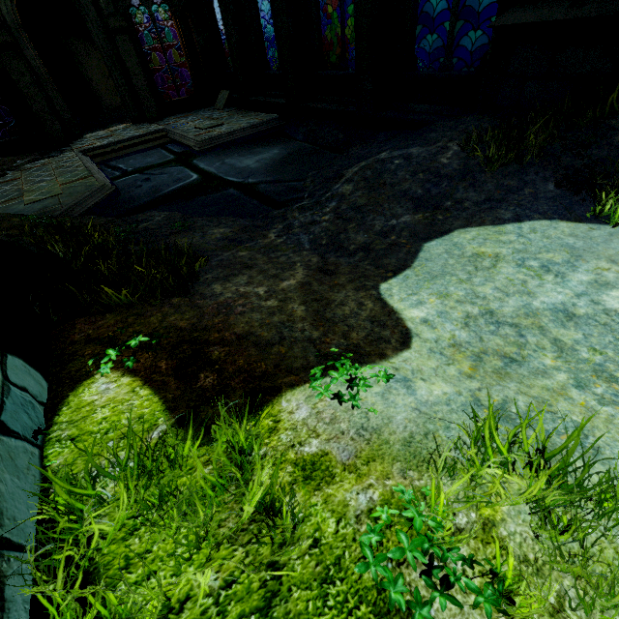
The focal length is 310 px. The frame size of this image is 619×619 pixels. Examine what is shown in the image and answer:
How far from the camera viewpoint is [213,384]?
2.29 meters

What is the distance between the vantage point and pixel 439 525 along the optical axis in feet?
4.58

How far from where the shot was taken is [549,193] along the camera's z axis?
4172 mm

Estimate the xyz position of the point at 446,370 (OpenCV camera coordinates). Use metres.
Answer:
(1.07, 0.48, 2.42)

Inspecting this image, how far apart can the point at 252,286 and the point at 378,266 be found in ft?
5.09

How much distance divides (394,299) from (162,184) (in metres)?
7.27

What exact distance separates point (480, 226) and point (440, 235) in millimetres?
517

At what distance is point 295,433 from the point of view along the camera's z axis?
6.31 feet

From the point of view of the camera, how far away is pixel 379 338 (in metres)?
2.76

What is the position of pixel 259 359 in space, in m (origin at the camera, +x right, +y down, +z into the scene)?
(-0.41, 0.41, 2.54)

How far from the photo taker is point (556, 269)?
3262 mm

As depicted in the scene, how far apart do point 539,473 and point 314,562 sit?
4.12ft

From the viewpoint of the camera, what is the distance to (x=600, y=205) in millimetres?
3729

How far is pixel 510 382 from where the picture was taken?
2312 mm

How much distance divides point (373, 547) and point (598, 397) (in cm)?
192

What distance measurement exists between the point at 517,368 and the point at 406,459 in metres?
1.34

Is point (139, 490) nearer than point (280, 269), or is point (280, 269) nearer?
point (139, 490)

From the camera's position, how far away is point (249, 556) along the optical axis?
4.38ft

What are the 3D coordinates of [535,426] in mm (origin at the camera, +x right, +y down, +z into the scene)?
(1431, 738, 1961)

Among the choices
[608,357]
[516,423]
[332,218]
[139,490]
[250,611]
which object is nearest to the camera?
[250,611]

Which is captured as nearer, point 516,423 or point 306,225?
point 516,423

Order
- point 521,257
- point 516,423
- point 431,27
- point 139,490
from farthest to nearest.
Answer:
point 431,27
point 521,257
point 516,423
point 139,490
